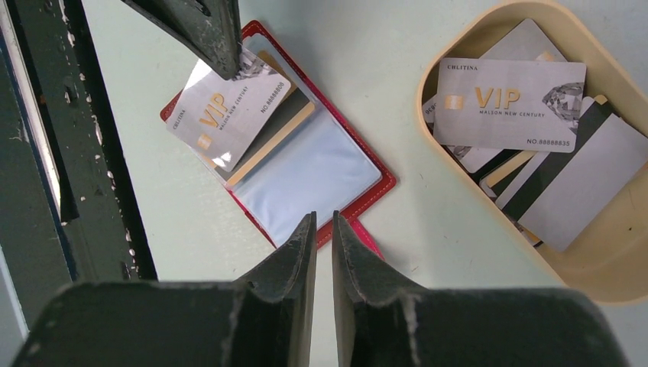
Estimate the physical length of the card located at (509, 108) from the picture. ~3.2 inches
How wide must the gripper open to fit around the card located at (509, 108)? ~2.1 inches
Give the depth of the beige oval tray located at (601, 265) relative to the camera. ~8.7 inches
